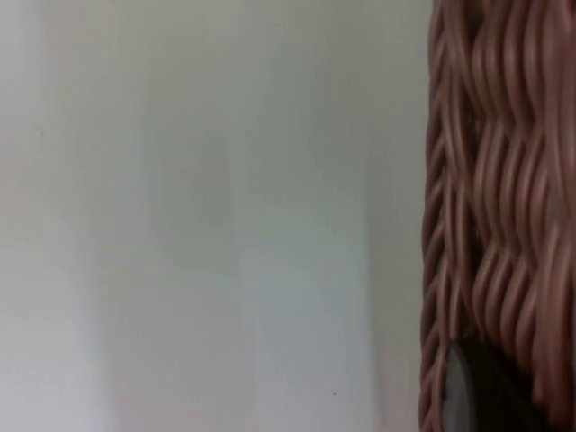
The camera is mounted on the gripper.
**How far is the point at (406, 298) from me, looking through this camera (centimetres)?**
24.0cm

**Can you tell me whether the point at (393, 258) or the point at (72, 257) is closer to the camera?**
the point at (72, 257)

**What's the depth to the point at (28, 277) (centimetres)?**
17.3cm

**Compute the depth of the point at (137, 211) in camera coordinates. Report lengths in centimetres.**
18.5cm

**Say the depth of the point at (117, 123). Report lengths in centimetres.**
17.9cm

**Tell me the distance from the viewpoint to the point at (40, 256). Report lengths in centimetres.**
17.4cm

